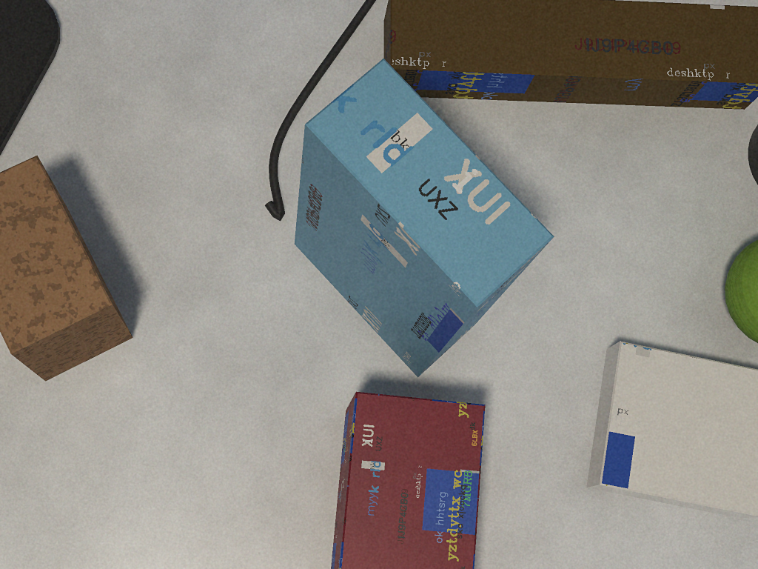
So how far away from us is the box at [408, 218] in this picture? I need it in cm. 44.4 centimeters
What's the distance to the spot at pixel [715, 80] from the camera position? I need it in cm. 62.2 centimeters
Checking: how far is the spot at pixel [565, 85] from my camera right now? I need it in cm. 62.8 centimeters
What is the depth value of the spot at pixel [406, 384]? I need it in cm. 61.2 centimeters
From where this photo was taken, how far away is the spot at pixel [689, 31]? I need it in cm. 62.7 centimeters
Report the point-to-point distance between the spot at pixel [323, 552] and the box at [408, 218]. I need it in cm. 21.7 centimeters
